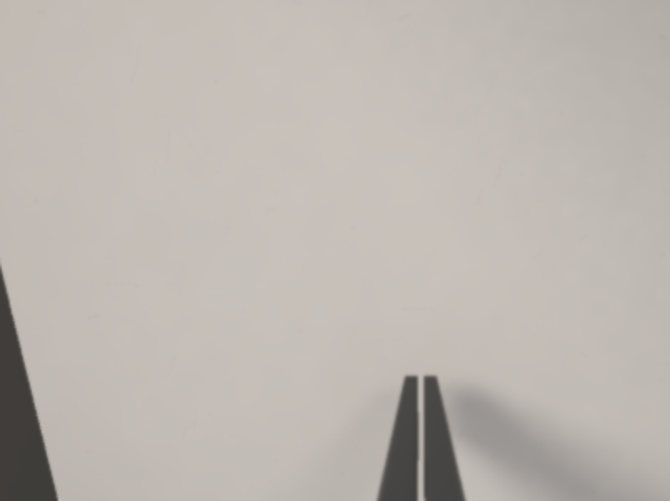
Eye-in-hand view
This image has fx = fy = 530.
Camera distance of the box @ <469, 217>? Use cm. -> 12.8 cm
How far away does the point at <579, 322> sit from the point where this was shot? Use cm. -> 13.2 cm
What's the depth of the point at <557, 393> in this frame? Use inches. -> 5.5 in
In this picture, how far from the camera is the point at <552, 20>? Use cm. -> 11.2 cm
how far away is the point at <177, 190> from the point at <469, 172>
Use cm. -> 7.1 cm
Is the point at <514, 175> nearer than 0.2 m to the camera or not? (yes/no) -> yes
